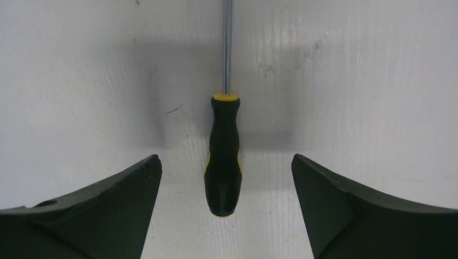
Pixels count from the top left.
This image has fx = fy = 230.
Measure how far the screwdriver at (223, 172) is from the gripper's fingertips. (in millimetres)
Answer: 10 millimetres
